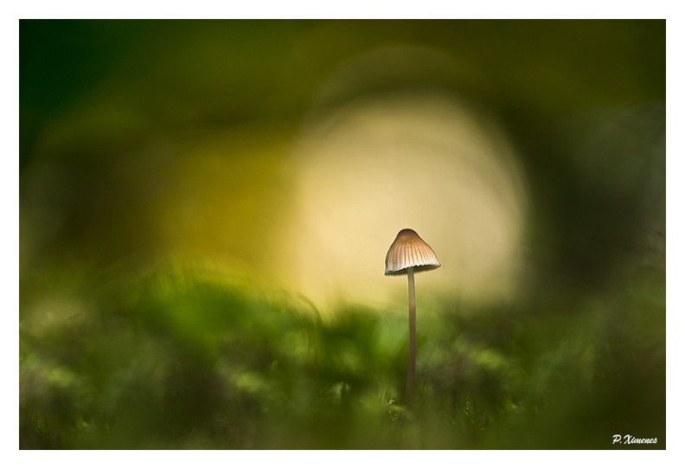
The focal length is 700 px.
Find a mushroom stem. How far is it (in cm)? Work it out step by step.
Location: (412, 338)
Edges: (410, 401), (412, 267)
Apparent size = √((412 - 410)² + (401 - 267)²) = 134 px
Physical size ≈ 3.9 cm
Distance = focal length × physical size / apparent size = 700 × 3.9 / 134 = 20.4 cm
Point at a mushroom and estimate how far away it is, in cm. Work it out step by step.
Location: (411, 263)
Edges: (407, 228), (411, 400)
Apparent size = √((411 - 407)² + (400 - 228)²) = 172 px
Physical size ≈ 4.8 cm
Distance = focal length × physical size / apparent size = 700 × 4.8 / 172 = 19.5 cm
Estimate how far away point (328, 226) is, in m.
0.21
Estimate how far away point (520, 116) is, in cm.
21.3
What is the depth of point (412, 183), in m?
0.21
